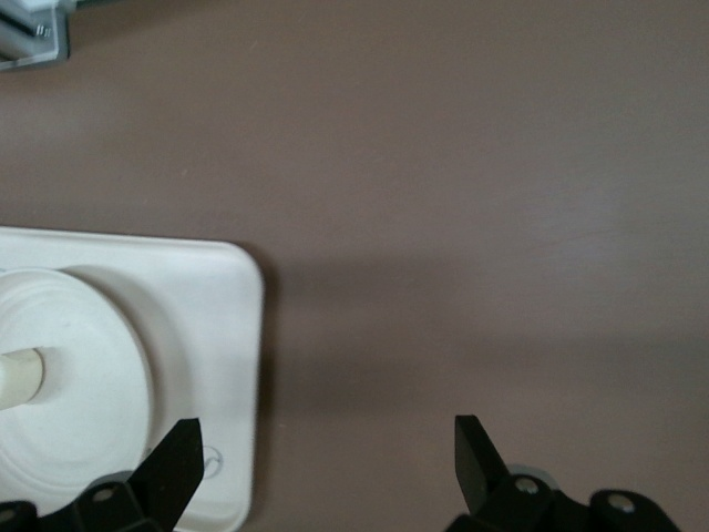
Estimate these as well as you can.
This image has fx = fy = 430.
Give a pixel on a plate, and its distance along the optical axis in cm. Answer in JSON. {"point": [94, 378], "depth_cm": 34}
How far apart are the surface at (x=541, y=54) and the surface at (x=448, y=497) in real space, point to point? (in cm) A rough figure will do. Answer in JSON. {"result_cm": 31}
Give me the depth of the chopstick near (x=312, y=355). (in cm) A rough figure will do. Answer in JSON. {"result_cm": null}
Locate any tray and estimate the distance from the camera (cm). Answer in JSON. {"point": [227, 355], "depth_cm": 32}
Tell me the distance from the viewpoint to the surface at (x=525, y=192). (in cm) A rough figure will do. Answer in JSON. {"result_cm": 28}
